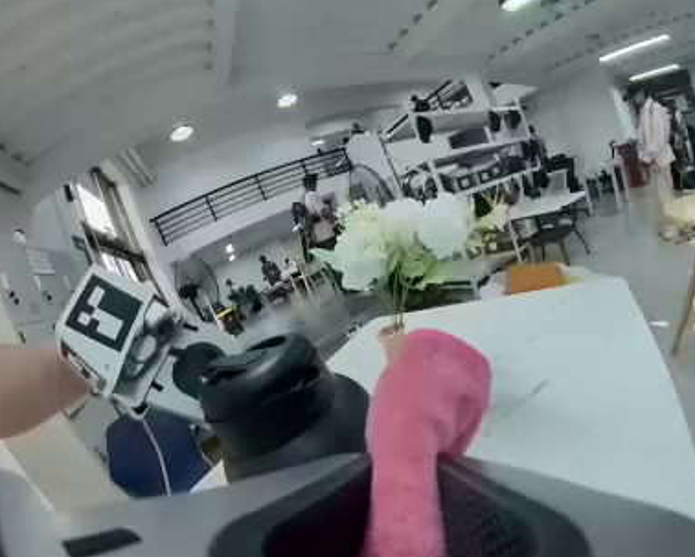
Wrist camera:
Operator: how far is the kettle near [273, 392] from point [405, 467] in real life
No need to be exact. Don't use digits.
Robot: one hundred twelve millimetres
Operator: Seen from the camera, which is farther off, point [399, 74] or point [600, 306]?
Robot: point [399, 74]
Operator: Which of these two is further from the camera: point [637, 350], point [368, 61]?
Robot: point [368, 61]
